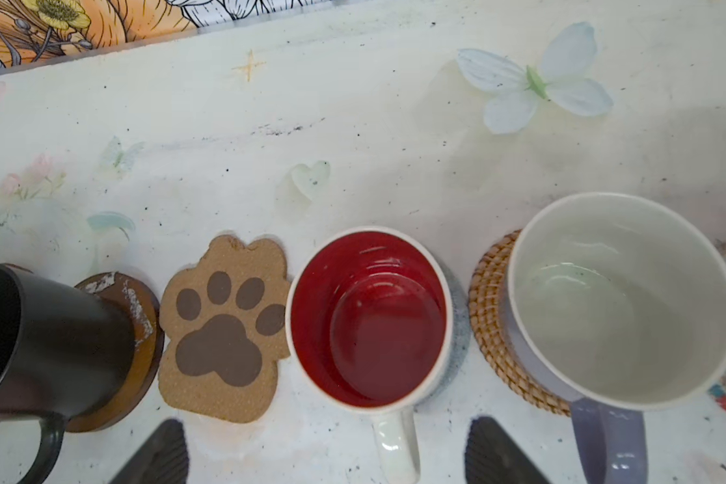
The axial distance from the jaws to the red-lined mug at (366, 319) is 162mm.
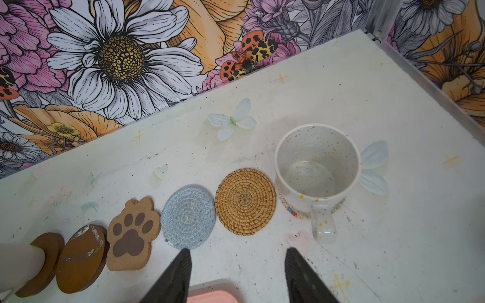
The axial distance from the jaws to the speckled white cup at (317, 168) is 174mm.
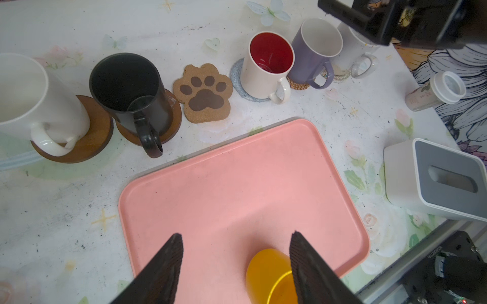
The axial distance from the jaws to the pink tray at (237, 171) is 197mm.
